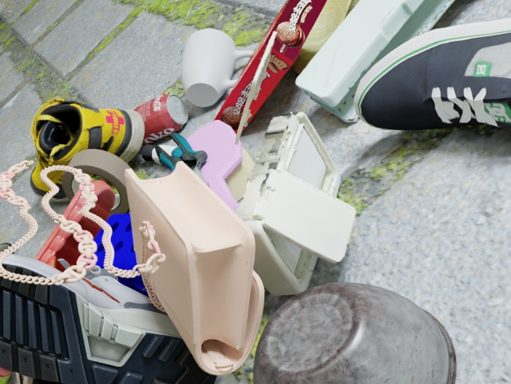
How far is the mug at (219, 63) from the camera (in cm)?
96.8
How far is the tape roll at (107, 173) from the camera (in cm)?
92.3
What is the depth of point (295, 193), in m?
0.55
